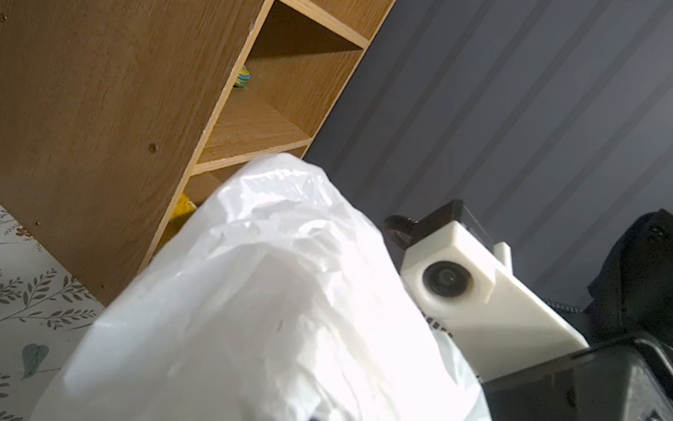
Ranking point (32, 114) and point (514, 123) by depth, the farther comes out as point (514, 123).
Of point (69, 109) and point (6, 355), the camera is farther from point (69, 109).
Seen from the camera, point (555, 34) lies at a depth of 551 millimeters.
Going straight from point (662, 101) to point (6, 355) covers 737 millimeters.
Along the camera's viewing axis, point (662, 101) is 536 millimeters out.
